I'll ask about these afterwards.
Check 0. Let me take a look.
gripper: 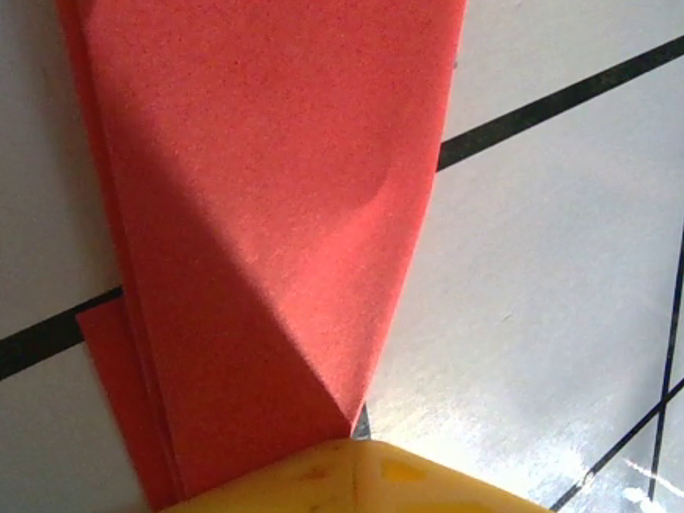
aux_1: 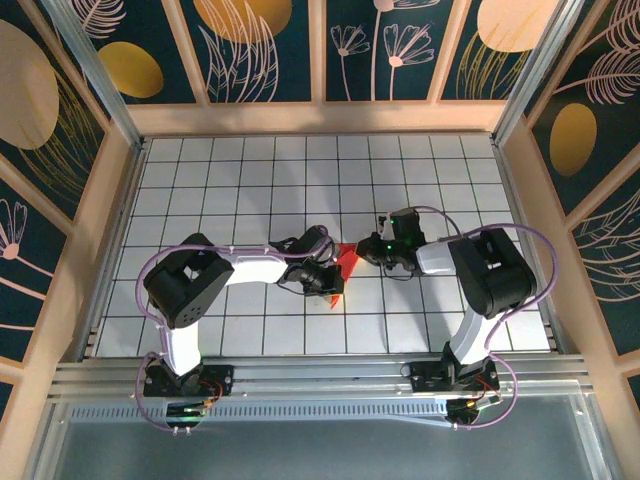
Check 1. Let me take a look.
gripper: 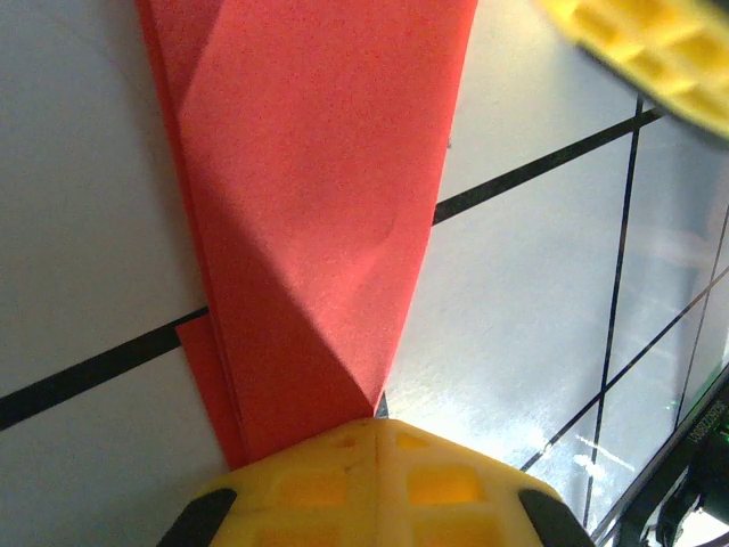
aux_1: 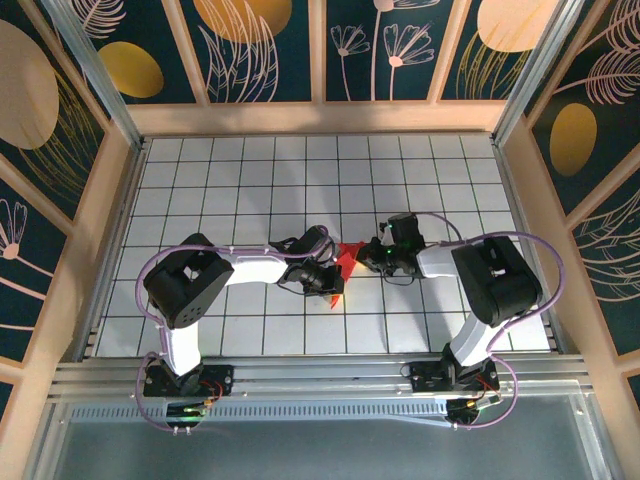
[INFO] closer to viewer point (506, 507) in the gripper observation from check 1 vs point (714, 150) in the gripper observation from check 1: point (506, 507) in the gripper observation from check 1
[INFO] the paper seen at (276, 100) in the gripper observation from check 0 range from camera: 7 centimeters
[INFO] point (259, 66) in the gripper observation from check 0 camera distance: 6 centimeters
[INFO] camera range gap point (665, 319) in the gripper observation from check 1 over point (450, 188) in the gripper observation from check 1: 11 centimeters
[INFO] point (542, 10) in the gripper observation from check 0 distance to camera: 9 centimeters
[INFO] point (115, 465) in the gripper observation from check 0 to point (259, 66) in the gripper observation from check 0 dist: 5 centimeters
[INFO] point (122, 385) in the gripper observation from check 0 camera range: 7 centimeters
